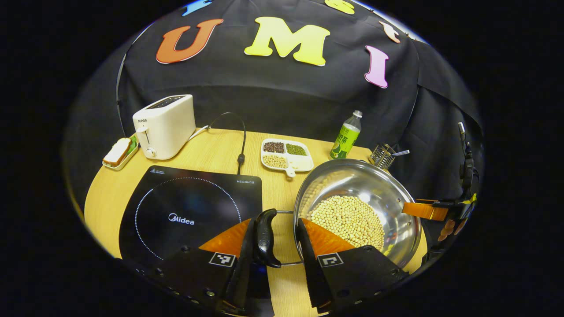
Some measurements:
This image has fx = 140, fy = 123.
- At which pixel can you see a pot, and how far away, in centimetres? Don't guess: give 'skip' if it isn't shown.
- (356,206), 21 centimeters
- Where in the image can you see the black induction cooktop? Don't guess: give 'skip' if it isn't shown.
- (189,211)
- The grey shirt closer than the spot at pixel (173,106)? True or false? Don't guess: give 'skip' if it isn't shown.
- skip
